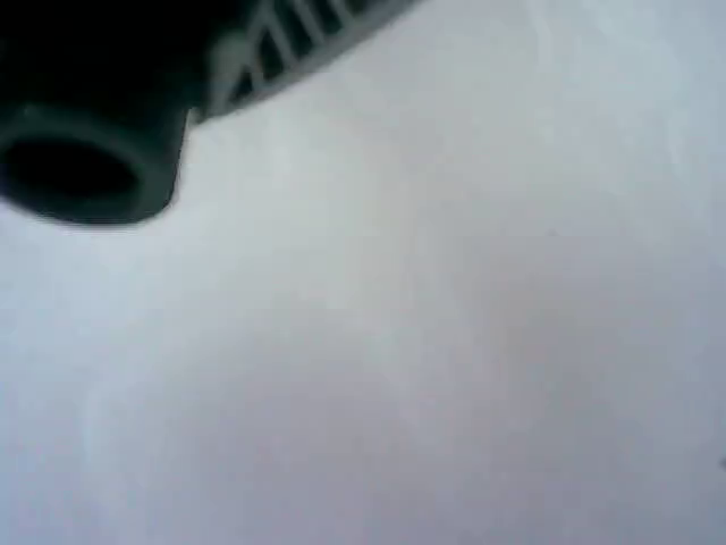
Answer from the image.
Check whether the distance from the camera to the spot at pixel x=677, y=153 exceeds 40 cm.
No.
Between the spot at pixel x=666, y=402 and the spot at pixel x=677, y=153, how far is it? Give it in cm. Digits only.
9.9
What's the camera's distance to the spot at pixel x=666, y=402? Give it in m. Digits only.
0.208
